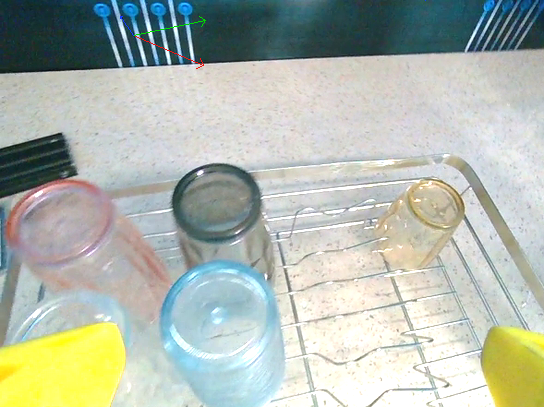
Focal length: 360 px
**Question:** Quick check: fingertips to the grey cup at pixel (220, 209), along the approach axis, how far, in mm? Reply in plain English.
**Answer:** The grey cup at pixel (220, 209) lies ahead of the gripper tips, along the gripper axis, by 143 mm.

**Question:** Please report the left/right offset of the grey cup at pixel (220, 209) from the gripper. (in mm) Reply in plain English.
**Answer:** The lateral shift required before the jaws line up with the grey cup at pixel (220, 209) is 53 mm left.

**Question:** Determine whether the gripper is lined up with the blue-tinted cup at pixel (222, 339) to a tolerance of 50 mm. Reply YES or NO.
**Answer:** NO

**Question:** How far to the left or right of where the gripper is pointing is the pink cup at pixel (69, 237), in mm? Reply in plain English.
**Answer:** The TCP must translate sideways to align with the pink cup at pixel (69, 237), by 140 mm left.

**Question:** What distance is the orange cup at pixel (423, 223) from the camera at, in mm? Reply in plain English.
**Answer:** In this image, the depth of the orange cup at pixel (423, 223) is roughly 321 mm.

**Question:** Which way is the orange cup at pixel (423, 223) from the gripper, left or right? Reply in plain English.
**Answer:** To reach the orange cup at pixel (423, 223), the hand has to go right.

